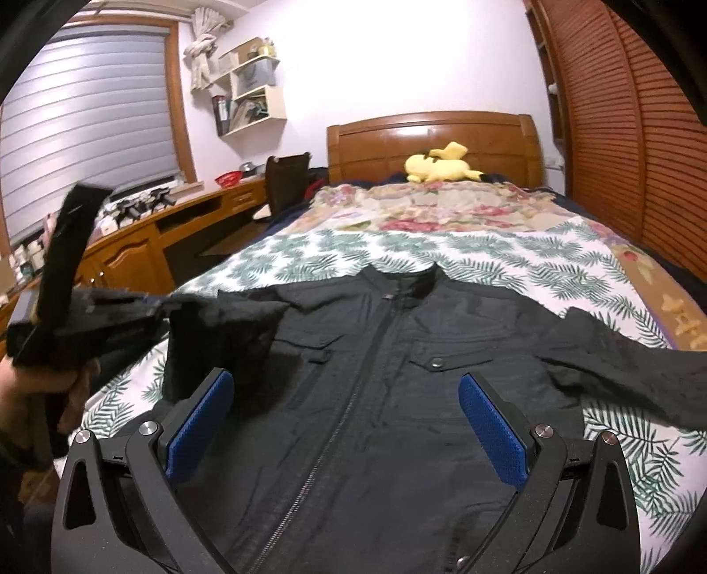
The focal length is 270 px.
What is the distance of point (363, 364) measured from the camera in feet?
1.151

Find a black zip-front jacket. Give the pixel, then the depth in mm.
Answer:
(380, 380), 320 mm

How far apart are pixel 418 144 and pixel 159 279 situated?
5.587ft

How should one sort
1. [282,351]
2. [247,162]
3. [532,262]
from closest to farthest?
[282,351] → [532,262] → [247,162]

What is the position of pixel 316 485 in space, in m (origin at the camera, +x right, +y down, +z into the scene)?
(-0.026, 0.176, 0.202)

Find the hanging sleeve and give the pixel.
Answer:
(221,340)

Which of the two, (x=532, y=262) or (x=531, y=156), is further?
(x=531, y=156)

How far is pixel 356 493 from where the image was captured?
19.1 cm

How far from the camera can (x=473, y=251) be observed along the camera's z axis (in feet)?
2.048

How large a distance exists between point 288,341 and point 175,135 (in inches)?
76.97

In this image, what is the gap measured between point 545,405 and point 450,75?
1.990 m

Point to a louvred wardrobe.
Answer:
(640, 133)

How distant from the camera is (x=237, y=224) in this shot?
5.587 ft

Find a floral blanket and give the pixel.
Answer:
(424, 203)

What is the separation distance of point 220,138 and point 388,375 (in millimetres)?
2301

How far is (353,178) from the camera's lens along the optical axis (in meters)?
1.760

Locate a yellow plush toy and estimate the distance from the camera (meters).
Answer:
(437,166), 1.403 meters

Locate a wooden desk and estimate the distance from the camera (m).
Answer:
[146, 239], 1.021 m

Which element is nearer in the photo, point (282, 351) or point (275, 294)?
point (282, 351)

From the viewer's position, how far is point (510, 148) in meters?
1.319

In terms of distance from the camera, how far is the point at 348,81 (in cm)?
153.4

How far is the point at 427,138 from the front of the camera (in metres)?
1.498

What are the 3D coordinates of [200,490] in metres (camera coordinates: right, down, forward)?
(-0.142, 0.194, 0.186)
